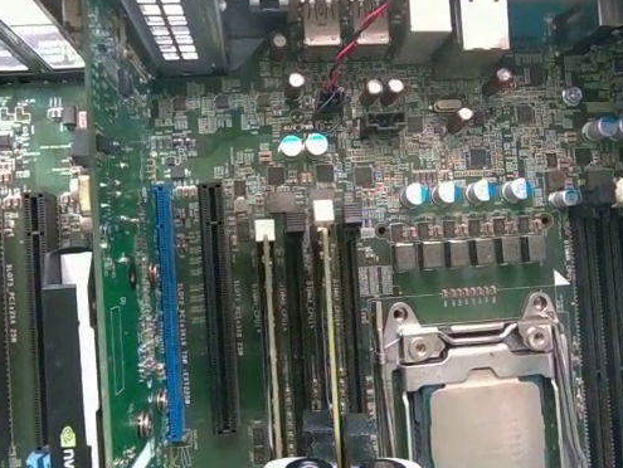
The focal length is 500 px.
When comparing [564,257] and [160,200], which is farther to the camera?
[564,257]

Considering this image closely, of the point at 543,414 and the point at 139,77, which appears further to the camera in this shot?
the point at 543,414

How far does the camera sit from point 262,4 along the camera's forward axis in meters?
0.168

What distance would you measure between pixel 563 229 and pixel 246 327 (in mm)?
131

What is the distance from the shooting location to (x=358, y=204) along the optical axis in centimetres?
17.7

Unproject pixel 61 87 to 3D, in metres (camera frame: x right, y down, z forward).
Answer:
(-0.093, -0.055, 0.185)

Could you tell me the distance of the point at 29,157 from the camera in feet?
0.594

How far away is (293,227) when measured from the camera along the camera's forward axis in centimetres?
17.0

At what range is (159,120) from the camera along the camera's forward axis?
187 millimetres

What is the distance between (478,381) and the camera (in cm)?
18.5

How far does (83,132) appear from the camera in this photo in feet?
0.403

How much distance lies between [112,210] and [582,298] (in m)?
0.177

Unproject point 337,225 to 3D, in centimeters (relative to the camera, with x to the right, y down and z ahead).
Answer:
(1.0, -0.3, 18.4)

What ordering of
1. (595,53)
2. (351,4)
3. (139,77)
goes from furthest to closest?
1. (595,53)
2. (351,4)
3. (139,77)

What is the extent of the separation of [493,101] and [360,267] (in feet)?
0.280

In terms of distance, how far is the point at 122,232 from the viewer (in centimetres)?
13.1

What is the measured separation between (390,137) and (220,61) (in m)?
0.070
